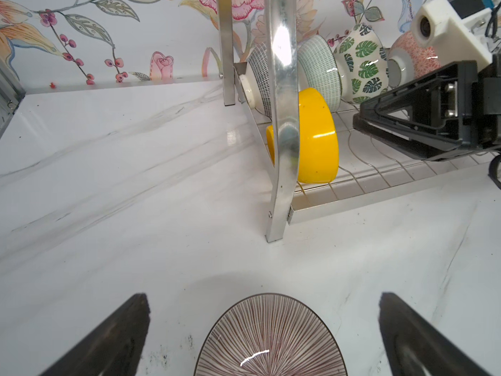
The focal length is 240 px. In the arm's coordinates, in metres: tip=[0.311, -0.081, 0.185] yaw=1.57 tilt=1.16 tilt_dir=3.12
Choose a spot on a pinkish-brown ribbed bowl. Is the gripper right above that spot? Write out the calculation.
Pinkish-brown ribbed bowl: at (270, 348)
Where the gripper would land: (254, 352)
Error right in the image ~ 0.015 m
Error up in the image ~ 0.003 m
Image right, in the arm's axes = (cos(yaw), sin(yaw)) = (cos(1.57), sin(1.57)) = (0.001, 1.000)
Image up, in the arm's axes = (-sin(yaw), cos(yaw)) = (-1.000, 0.001)
Move = error right * image right + error up * image up = 0.015 * (0.001, 1.000) + 0.003 * (-1.000, 0.001) = (-0.003, 0.015) m
Target = tip + move = (0.311, -0.081) + (-0.003, 0.015) = (0.308, -0.066) m
Length of the move = sqrt((-0.003)**2 + 0.015**2) = 0.015 m
Lined up (within 0.02 m)? 0.015 < 0.02, so yes
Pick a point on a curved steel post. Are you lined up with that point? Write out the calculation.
Curved steel post: at (283, 112)
Where the gripper would land: (254, 352)
Error right in the image ~ 0.017 m
Error up in the image ~ 0.126 m
Image right, in the arm's axes = (cos(yaw), sin(yaw)) = (cos(1.57), sin(1.57)) = (0.001, 1.000)
Image up, in the arm's axes = (-sin(yaw), cos(yaw)) = (-1.000, 0.001)
Move = error right * image right + error up * image up = 0.017 * (0.001, 1.000) + 0.126 * (-1.000, 0.001) = (-0.126, 0.017) m
Target = tip + move = (0.311, -0.081) + (-0.126, 0.017) = (0.185, -0.064) m
Length of the move = sqrt((-0.126)**2 + 0.017**2) = 0.127 m
Lined up (within 0.02 m)? 0.127 >= 0.02, so no
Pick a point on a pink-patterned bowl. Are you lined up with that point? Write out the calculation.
Pink-patterned bowl: at (413, 57)
Where the gripper would land: (254, 352)
Error right in the image ~ 0.249 m
Error up in the image ~ 0.353 m
Image right, in the arm's axes = (cos(yaw), sin(yaw)) = (cos(1.57), sin(1.57)) = (0.001, 1.000)
Image up, in the arm's axes = (-sin(yaw), cos(yaw)) = (-1.000, 0.001)
Move = error right * image right + error up * image up = 0.249 * (0.001, 1.000) + 0.353 * (-1.000, 0.001) = (-0.353, 0.249) m
Target = tip + move = (0.311, -0.081) + (-0.353, 0.249) = (-0.042, 0.168) m
Length of the move = sqrt((-0.353)**2 + 0.249**2) = 0.432 m
Lined up (within 0.02 m)? 0.432 >= 0.02, so no
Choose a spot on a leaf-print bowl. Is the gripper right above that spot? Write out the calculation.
Leaf-print bowl: at (362, 64)
Where the gripper would land: (254, 352)
Error right in the image ~ 0.150 m
Error up in the image ~ 0.312 m
Image right, in the arm's axes = (cos(yaw), sin(yaw)) = (cos(1.57), sin(1.57)) = (0.001, 1.000)
Image up, in the arm's axes = (-sin(yaw), cos(yaw)) = (-1.000, 0.001)
Move = error right * image right + error up * image up = 0.150 * (0.001, 1.000) + 0.312 * (-1.000, 0.001) = (-0.312, 0.150) m
Target = tip + move = (0.311, -0.081) + (-0.312, 0.150) = (-0.001, 0.069) m
Length of the move = sqrt((-0.312)**2 + 0.150**2) = 0.346 m
Lined up (within 0.02 m)? 0.346 >= 0.02, so no
